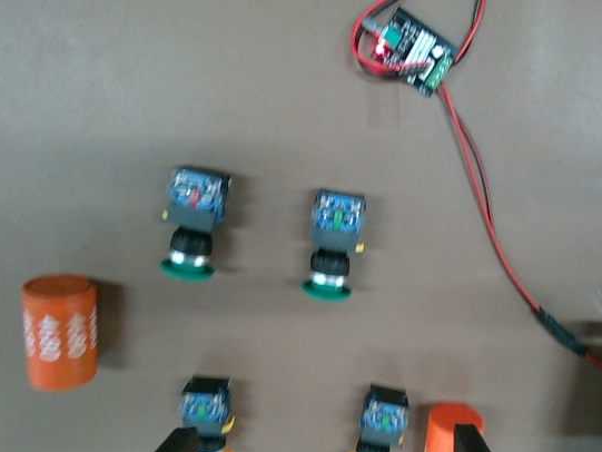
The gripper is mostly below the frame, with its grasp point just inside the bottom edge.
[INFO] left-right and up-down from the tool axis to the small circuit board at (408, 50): right 4.5 cm, then up 19.6 cm
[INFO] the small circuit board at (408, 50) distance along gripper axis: 13.4 cm
